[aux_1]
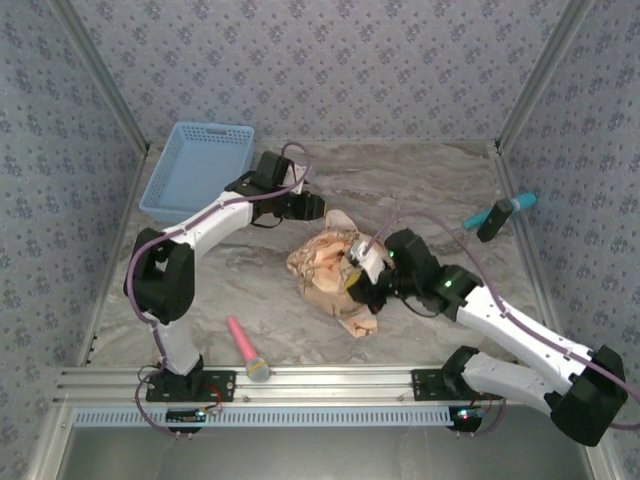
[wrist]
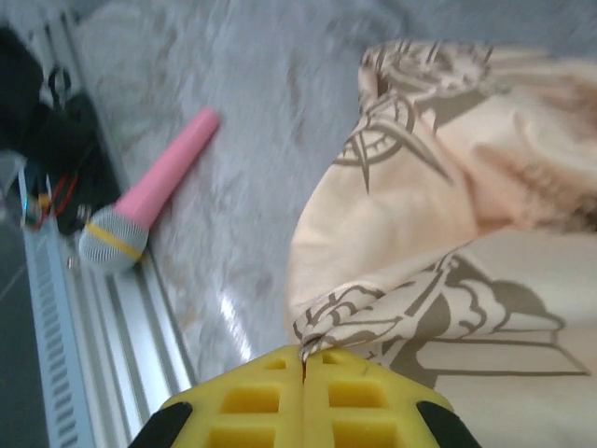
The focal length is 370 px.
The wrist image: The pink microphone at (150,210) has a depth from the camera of 32.2cm.
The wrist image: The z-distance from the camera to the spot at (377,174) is 16.0cm.
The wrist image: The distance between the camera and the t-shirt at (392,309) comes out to 10.7cm.
